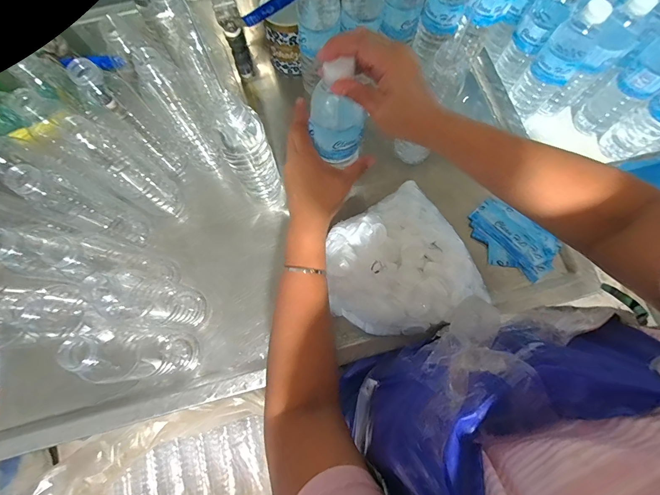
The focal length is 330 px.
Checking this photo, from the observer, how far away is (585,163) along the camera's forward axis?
32.0 centimetres

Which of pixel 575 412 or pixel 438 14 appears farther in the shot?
pixel 438 14

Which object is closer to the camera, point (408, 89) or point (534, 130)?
point (408, 89)

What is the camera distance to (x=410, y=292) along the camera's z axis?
17.66 inches

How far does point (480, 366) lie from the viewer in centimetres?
22.0

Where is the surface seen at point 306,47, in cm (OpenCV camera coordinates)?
(-3.4, -29.1, 47.6)

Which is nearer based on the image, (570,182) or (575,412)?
(575,412)

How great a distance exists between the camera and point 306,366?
318 millimetres

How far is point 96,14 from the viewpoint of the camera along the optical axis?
1.703 ft

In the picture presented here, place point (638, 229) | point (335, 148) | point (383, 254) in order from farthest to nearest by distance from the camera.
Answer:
point (383, 254) > point (335, 148) > point (638, 229)

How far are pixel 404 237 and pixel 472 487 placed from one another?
0.323 meters

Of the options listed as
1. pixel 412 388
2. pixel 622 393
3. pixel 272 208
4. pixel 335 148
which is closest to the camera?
pixel 622 393

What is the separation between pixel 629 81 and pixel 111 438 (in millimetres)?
1096

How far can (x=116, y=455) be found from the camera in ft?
2.122

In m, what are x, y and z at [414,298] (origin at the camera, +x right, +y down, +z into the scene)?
(0.116, 0.070, 0.447)

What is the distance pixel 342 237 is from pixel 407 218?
0.330 feet

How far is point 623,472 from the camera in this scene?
15.3 cm

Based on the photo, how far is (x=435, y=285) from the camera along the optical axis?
43.5 centimetres

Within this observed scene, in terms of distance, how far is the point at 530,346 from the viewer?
9.44 inches

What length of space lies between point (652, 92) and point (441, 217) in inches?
14.96

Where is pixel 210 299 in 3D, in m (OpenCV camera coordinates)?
(-0.185, 0.081, 0.508)

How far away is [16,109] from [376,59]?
38.5 centimetres

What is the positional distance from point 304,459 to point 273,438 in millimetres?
46
